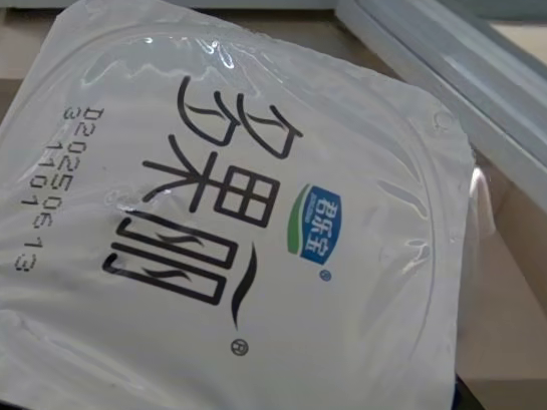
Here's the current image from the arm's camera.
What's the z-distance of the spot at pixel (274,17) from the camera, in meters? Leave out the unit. 0.71
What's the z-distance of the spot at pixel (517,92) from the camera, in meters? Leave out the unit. 0.50
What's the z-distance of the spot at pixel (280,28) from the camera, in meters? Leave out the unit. 0.69
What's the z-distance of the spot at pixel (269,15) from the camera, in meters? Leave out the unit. 0.71
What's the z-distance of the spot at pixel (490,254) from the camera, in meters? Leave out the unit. 1.23
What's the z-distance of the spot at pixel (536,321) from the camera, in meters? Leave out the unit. 1.14
